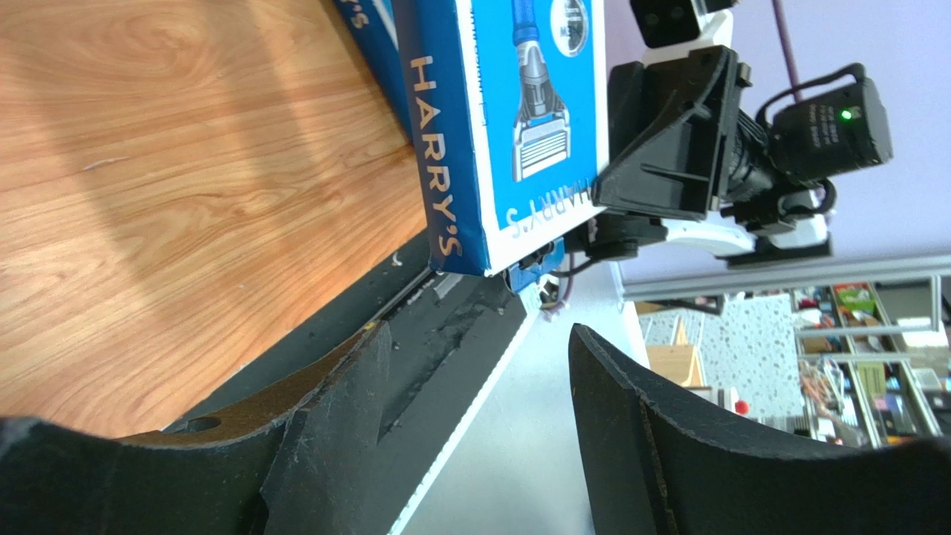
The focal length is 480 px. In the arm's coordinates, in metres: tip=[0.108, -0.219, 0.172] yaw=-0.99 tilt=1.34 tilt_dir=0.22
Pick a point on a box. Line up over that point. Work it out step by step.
Box: pixel (503, 56)
Where the gripper would land: (194, 356)
Error right in the image ~ 0.002 m
Error up in the image ~ 0.099 m
Image right, in the arm's axes = (cos(yaw), sin(yaw)) = (cos(-0.99), sin(-0.99)) = (0.549, -0.836)
Image up, in the arm's axes = (-sin(yaw), cos(yaw)) = (0.836, 0.549)
Move = error right * image right + error up * image up = 0.002 * (0.549, -0.836) + 0.099 * (0.836, 0.549) = (0.084, 0.053) m
Goal = tip + move = (0.108, -0.219) + (0.084, 0.053) = (0.192, -0.166) m
Distance to move = sqrt(0.084**2 + 0.053**2) = 0.099 m
Lined up already (within 0.02 m)? 0.099 >= 0.02, so no
